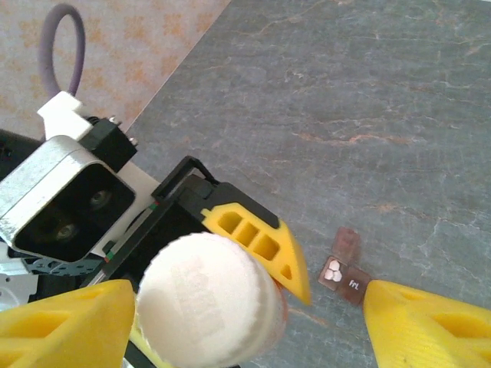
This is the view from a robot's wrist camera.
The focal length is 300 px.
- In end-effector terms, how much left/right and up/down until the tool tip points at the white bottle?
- The offset is 1.1cm left and 0.0cm down.
